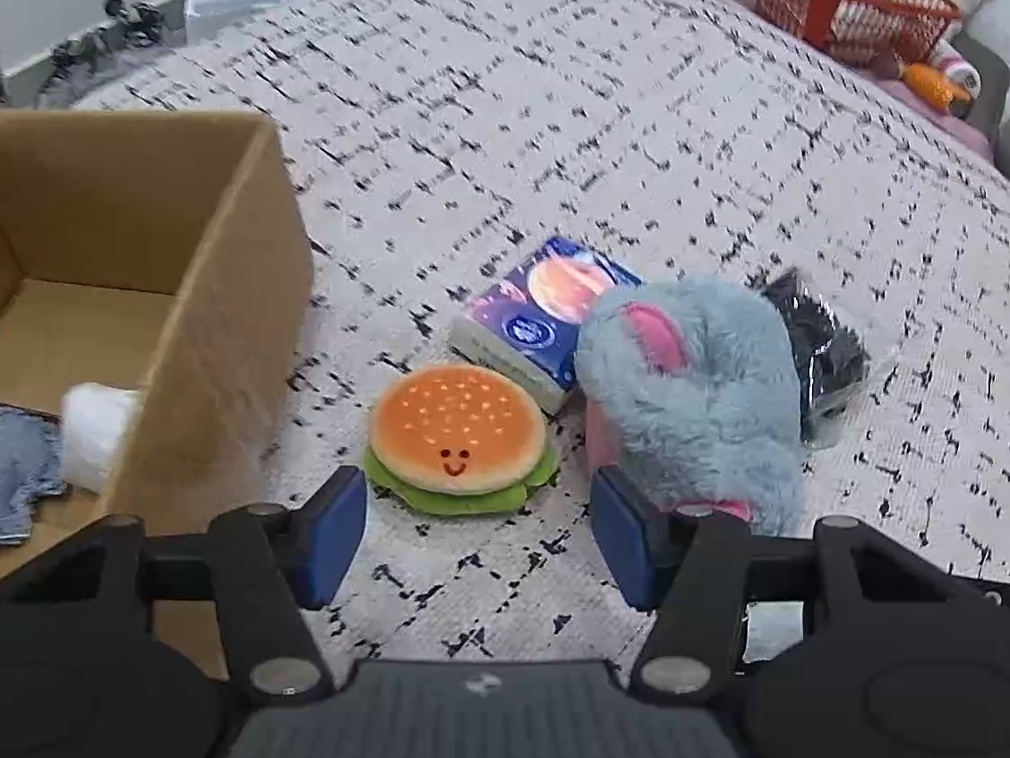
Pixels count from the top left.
To pick up the burger toy seen at x=455, y=436, how wide is it across? (Unit: m) Just the number.
0.057
